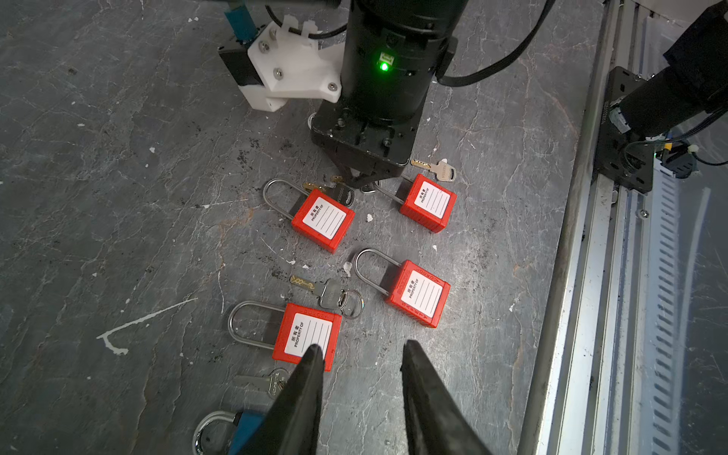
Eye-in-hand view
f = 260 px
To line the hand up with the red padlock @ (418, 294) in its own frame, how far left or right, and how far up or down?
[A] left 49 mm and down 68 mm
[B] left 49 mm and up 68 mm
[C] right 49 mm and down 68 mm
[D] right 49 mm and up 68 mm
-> C
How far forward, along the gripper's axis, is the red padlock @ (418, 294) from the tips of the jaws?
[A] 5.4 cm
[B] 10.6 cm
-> B
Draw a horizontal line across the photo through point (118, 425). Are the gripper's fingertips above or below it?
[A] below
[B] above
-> B
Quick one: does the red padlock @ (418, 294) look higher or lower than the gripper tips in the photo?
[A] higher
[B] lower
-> A
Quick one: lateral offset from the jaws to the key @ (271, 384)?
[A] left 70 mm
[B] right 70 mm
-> A
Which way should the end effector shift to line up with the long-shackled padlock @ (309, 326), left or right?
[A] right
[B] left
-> B
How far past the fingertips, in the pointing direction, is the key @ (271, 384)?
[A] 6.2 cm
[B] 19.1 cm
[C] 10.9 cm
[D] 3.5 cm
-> A
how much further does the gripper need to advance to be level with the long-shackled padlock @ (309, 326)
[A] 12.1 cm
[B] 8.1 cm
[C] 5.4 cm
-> B
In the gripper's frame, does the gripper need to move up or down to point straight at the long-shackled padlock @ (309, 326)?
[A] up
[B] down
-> B
